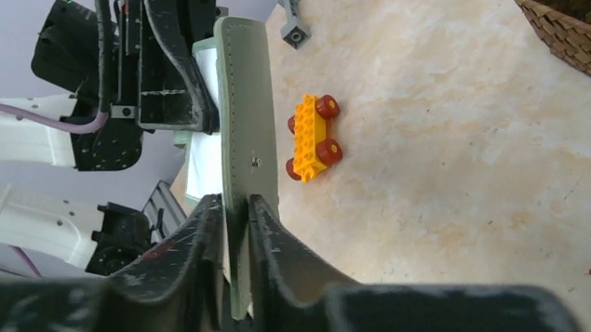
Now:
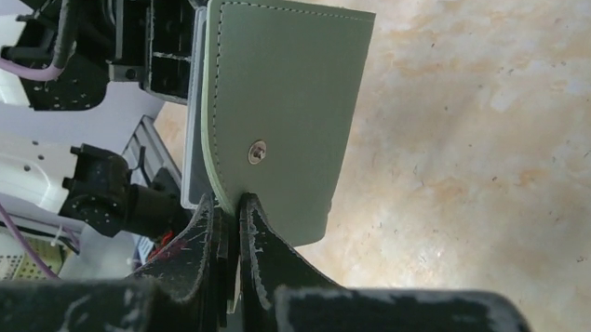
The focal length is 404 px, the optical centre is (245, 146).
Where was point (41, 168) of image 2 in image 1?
[72, 223]
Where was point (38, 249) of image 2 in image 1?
hidden
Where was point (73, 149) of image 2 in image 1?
[99, 207]
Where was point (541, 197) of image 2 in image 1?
[531, 236]
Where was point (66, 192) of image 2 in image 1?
[95, 245]
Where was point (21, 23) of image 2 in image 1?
[73, 100]
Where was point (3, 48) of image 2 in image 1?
[61, 117]
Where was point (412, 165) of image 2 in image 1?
[417, 214]
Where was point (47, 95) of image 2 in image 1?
[92, 157]
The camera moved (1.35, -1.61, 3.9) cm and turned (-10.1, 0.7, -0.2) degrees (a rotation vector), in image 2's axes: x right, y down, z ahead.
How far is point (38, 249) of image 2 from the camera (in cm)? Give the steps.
Match in image 1: hidden, so can't triangulate
Depth ≈ 82.2 cm
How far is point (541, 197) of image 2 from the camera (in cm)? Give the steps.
Match in image 1: (531, 236)
Lens distortion: small
Without the rotation = (531, 236) rotated by (10.1, -0.7, 0.2) degrees = (517, 164)
Parallax in y = 164 - 197 = -33 px
Pixels from centre = 164 - 146 = 18 px
Depth = (focal length · move down - pixels from centre · move ahead) / parallax = (404 · (-1.61) - 18 · 3.9) / (-33) = (-650.44 - 70.2) / (-33) = -720.64 / (-33) = 21.8 cm
